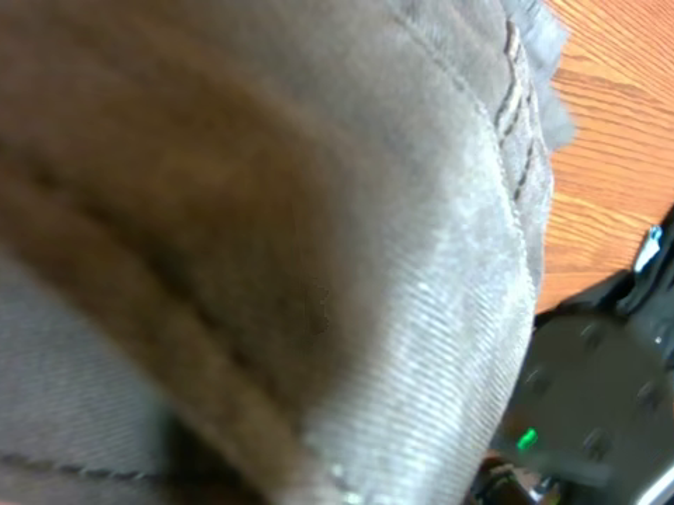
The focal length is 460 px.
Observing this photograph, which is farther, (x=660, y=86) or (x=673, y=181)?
(x=673, y=181)

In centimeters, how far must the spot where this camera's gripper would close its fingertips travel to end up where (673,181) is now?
59.7

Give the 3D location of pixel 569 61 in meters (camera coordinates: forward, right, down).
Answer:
(0.367, 0.197, -0.163)

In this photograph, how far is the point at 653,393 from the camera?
15.4 centimetres

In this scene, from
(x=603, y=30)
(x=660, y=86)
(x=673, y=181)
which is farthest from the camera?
(x=673, y=181)

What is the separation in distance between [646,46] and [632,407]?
39.7cm

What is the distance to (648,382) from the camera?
0.509 ft

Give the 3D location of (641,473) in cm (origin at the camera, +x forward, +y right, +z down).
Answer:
(14.9, 10.7, 7.8)

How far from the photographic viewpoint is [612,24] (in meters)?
0.371

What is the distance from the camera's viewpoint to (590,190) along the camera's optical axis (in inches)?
17.84

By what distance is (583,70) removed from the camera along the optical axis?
378mm

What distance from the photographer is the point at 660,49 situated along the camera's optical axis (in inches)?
16.09

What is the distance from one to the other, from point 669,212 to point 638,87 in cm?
21.2

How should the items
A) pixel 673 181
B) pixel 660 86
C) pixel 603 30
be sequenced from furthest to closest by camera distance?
pixel 673 181 → pixel 660 86 → pixel 603 30

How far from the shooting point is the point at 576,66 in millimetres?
373

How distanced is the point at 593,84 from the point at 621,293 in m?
0.298

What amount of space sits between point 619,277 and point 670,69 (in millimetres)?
252

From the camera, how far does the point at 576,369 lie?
0.531ft

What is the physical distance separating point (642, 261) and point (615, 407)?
49.2 cm

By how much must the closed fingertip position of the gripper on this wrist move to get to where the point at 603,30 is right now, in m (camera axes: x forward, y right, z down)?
(0.273, 0.220, -0.225)

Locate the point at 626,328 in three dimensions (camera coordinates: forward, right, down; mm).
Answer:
(164, 112, 30)

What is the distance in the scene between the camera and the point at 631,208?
1.639ft

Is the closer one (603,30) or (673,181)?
(603,30)

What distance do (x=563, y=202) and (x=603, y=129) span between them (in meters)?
0.079
